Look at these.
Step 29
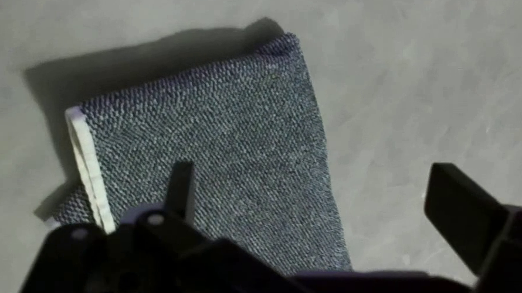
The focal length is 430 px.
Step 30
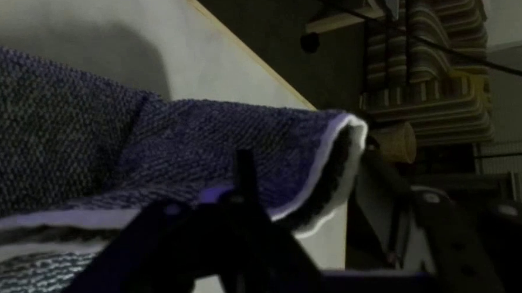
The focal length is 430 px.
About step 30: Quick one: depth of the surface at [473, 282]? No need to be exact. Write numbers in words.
eighty-eight millimetres
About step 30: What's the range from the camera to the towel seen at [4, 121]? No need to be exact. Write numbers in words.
one hundred eighty-one millimetres
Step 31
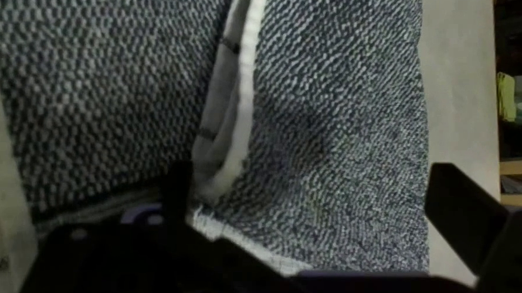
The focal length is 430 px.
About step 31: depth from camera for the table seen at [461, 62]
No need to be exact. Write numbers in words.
four hundred sixty-seven millimetres
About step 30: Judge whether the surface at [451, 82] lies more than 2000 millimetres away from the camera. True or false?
true
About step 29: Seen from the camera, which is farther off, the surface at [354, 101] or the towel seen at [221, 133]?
the surface at [354, 101]
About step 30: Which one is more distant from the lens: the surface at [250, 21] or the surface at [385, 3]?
the surface at [385, 3]
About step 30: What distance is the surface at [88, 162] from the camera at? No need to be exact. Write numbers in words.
two hundred eleven millimetres
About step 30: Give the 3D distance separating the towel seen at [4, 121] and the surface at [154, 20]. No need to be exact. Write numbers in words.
one hundred forty-nine millimetres
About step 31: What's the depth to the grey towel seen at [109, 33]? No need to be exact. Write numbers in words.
one hundred forty-one millimetres
